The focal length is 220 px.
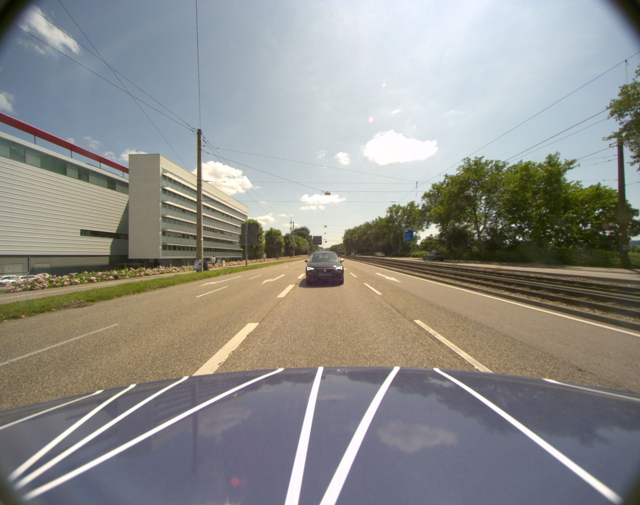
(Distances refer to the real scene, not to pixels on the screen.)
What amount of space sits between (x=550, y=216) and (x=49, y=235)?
84.2 m

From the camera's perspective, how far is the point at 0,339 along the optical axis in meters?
4.92

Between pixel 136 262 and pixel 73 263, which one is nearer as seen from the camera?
pixel 73 263

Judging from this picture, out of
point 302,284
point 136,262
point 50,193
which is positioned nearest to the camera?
point 302,284

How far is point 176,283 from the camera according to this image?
12866mm

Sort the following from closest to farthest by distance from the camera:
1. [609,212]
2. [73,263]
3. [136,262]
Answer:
[609,212] < [73,263] < [136,262]

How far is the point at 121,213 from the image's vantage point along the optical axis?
61.2 meters

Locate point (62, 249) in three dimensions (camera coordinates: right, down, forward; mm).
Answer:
(-54825, -1147, 47697)

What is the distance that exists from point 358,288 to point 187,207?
214 feet

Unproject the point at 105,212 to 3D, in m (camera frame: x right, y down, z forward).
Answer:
(-54.57, -10.83, 56.93)

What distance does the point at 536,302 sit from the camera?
282 inches

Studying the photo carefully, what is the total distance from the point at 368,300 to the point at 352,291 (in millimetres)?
1959

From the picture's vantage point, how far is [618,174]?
19.4m

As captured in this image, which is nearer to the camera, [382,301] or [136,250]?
[382,301]

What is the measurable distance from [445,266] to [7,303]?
27.9 metres

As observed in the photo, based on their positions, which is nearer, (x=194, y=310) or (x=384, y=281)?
(x=194, y=310)

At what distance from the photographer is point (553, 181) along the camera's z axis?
24985mm

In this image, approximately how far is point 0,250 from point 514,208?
8374 centimetres

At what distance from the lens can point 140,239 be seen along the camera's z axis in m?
53.0

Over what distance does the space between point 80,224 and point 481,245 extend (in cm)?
8192

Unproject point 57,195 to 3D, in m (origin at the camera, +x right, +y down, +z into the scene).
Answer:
(-54.92, -12.36, 46.85)

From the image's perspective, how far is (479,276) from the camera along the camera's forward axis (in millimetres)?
14538

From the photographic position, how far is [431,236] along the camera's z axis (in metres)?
66.9
